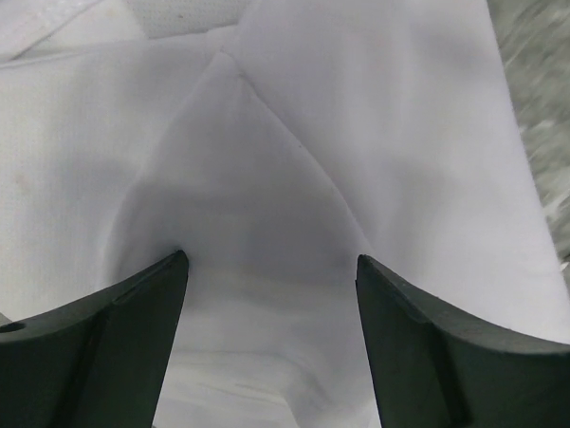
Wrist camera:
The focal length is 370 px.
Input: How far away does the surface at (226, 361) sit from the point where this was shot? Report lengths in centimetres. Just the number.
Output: 16
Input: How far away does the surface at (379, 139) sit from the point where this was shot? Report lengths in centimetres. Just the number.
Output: 15
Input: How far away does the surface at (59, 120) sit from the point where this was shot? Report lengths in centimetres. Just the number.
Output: 12
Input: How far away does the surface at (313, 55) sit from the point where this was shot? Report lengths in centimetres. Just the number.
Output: 13
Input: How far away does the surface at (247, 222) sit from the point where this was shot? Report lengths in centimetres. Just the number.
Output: 15
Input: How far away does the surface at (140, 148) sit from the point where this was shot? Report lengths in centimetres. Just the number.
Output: 13
